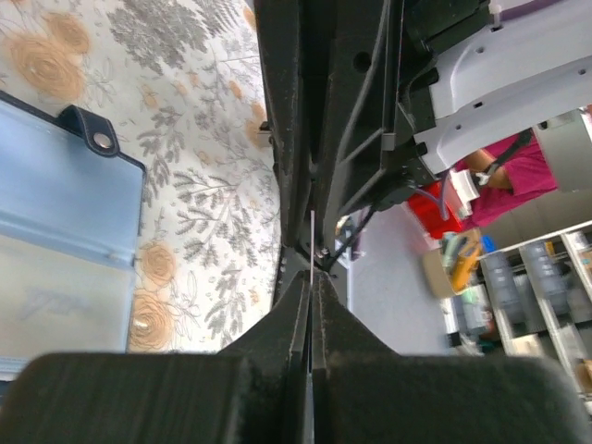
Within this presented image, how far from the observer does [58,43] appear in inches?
10.87

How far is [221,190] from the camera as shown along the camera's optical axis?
36.3 centimetres

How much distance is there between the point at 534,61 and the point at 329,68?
0.22m

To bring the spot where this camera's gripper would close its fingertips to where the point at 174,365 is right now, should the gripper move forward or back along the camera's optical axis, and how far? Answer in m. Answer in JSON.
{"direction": "back", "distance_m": 0.116}

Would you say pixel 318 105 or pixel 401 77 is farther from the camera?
pixel 401 77

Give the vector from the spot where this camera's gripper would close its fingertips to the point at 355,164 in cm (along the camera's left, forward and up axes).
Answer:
(-2.5, 5.6, 5.0)

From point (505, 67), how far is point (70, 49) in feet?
1.05

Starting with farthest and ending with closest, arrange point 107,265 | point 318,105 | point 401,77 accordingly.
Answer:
point 401,77 → point 107,265 → point 318,105

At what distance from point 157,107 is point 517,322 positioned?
4190 mm

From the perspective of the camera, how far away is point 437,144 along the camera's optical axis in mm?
386

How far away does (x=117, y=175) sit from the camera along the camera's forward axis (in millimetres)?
264

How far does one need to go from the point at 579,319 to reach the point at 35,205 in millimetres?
4263

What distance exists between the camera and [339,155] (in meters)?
0.17

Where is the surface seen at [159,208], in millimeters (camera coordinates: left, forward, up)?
(99, 295, 10)

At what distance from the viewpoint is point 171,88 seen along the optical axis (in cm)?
35.8

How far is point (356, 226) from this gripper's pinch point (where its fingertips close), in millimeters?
444

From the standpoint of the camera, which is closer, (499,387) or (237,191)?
(499,387)

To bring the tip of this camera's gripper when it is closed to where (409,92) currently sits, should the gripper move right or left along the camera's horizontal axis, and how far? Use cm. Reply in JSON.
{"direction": "right", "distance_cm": 7.9}

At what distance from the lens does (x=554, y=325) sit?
3.48 meters

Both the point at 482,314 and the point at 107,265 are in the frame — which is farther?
the point at 482,314

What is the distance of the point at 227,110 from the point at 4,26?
0.20 m

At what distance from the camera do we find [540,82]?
1.130ft

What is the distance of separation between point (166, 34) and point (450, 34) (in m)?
0.26

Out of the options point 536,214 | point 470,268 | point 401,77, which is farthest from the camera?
point 536,214

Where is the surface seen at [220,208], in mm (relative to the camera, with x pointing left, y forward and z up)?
(65, 351, 12)

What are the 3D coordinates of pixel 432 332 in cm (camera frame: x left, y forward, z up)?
(-25.0, 71.1, -20.2)

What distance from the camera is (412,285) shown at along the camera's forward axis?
2.328 ft
